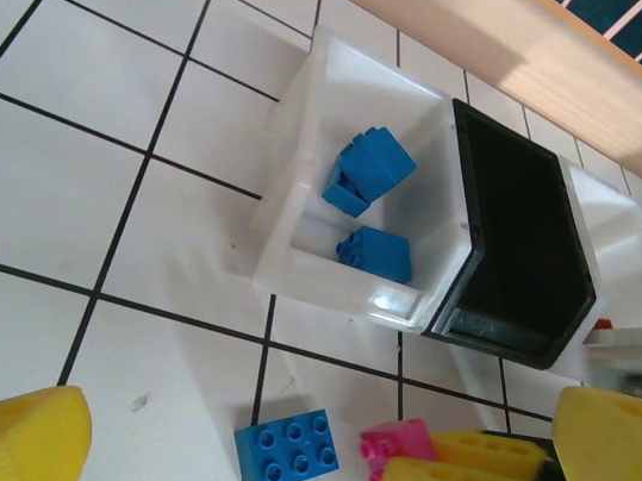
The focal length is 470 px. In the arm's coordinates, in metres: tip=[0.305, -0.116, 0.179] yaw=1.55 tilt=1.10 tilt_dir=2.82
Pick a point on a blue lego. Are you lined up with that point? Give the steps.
Blue lego: at (284, 451)
Spot straight below the gripper: (134, 477)
Error right in the picture: about 0.067 m
Error up in the picture: about 0.013 m
Picture right, in the arm's axes = (cos(yaw), sin(yaw)) = (cos(1.55), sin(1.55)) = (0.021, 1.000)
Picture up, in the arm's axes = (-sin(yaw), cos(yaw)) = (-1.000, 0.021)
Move = error right * picture right + error up * picture up = 0.067 * (0.021, 1.000) + 0.013 * (-1.000, 0.021) = (-0.012, 0.067) m
New position = tip + move = (0.305, -0.116) + (-0.012, 0.067) = (0.293, -0.049) m
Length of the move = sqrt((-0.012)^2 + 0.067^2) = 0.068 m
Lined up (within 0.02 m)? 0.068 >= 0.02, so no
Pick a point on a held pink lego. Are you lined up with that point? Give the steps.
Held pink lego: at (397, 438)
Spot straight below the gripper: (134, 477)
Error right in the picture: about 0.111 m
Error up in the picture: about 0.018 m
Picture right, in the arm's axes = (cos(yaw), sin(yaw)) = (cos(1.55), sin(1.55)) = (0.021, 1.000)
Picture up, in the arm's axes = (-sin(yaw), cos(yaw)) = (-1.000, 0.021)
Move = error right * picture right + error up * picture up = 0.111 * (0.021, 1.000) + 0.018 * (-1.000, 0.021) = (-0.016, 0.111) m
New position = tip + move = (0.305, -0.116) + (-0.016, 0.111) = (0.289, -0.005) m
Length of the move = sqrt((-0.016)^2 + 0.111^2) = 0.112 m
Lined up (within 0.02 m)? 0.112 >= 0.02, so no
